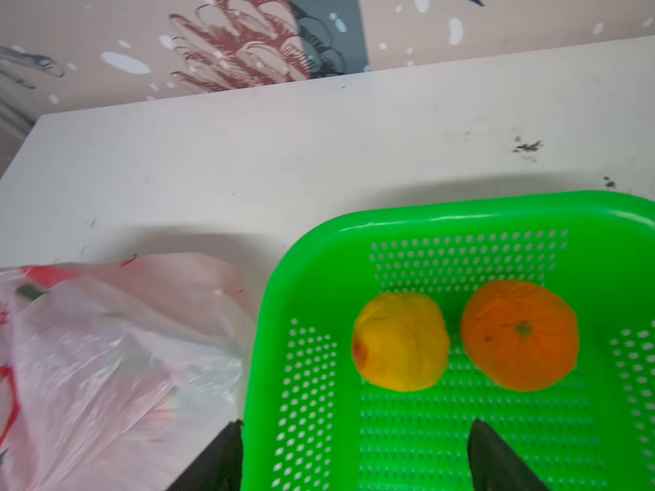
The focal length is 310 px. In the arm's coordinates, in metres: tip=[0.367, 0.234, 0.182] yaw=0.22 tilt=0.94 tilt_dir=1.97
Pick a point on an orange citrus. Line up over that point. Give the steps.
Orange citrus: pixel (519, 334)
Going straight down, the gripper lands at: (404, 428)
Offset right in the image ≈ 0.081 m
Offset up in the image ≈ 0.049 m
Image right, in the arm's axes = (cos(yaw), sin(yaw)) = (cos(0.22), sin(0.22)) = (0.976, 0.218)
Image up, in the arm's axes = (-sin(yaw), cos(yaw)) = (-0.218, 0.976)
Move = offset right · image right + offset up · image up = 0.081 · (0.976, 0.218) + 0.049 · (-0.218, 0.976) = (0.068, 0.065) m
New position = tip + move = (0.367, 0.234) + (0.068, 0.065) = (0.435, 0.299) m
Distance to move = √(0.068² + 0.065²) = 0.094 m
Already lined up (within 0.02 m)? 0.094 ≥ 0.02, so no
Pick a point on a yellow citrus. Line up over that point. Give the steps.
Yellow citrus: pixel (400, 341)
Going straight down, the gripper lands at: (404, 428)
Offset right in the image ≈ 0.008 m
Offset up in the image ≈ 0.048 m
Image right, in the arm's axes = (cos(yaw), sin(yaw)) = (cos(0.22), sin(0.22)) = (0.976, 0.218)
Image up, in the arm's axes = (-sin(yaw), cos(yaw)) = (-0.218, 0.976)
Move = offset right · image right + offset up · image up = 0.008 · (0.976, 0.218) + 0.048 · (-0.218, 0.976) = (-0.003, 0.049) m
New position = tip + move = (0.367, 0.234) + (-0.003, 0.049) = (0.364, 0.283) m
Distance to move = √((-0.003)² + 0.049²) = 0.049 m
Already lined up (within 0.02 m)? 0.049 ≥ 0.02, so no
